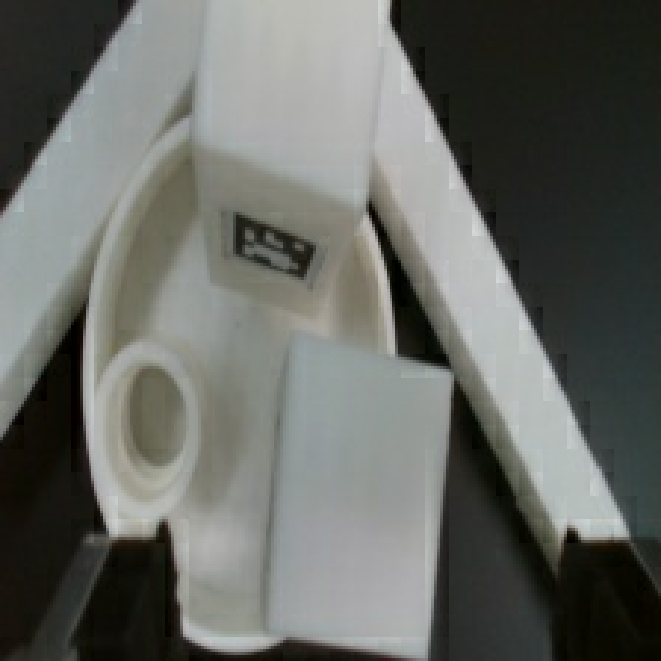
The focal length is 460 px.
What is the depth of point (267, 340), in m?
0.172
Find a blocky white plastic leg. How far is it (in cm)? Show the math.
Position in the image: (361, 467)
Edges: (277, 489), (438, 504)
Size in the image = sqrt((438 - 277)**2 + (504 - 489)**2) = 162 px
Real size ~ 3.4 cm
Distance from the camera = focal length * real size / size in the image = 460 * 3.4 / 162 = 9.7 cm
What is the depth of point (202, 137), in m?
0.089
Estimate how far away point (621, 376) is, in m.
0.206
